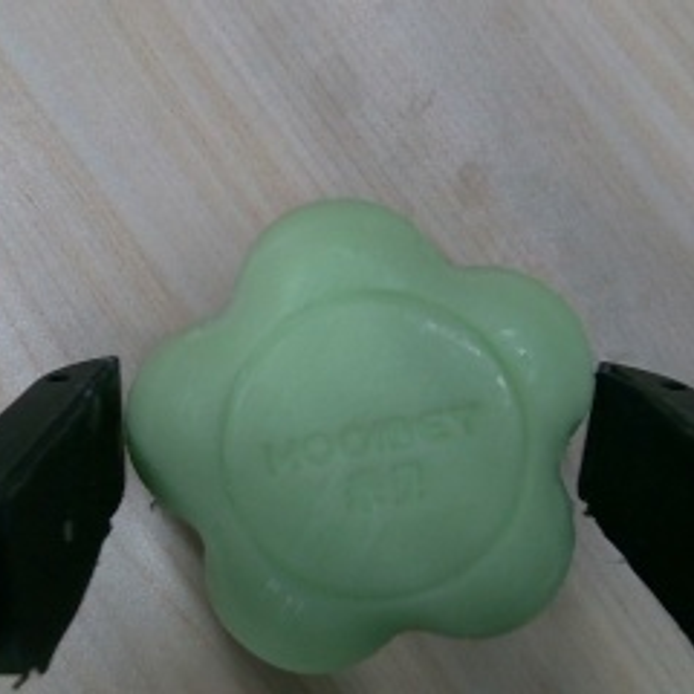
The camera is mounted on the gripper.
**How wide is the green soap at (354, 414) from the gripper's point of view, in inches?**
Somewhere near 2.2 in.

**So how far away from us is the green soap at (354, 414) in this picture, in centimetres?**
7.9 cm or so.

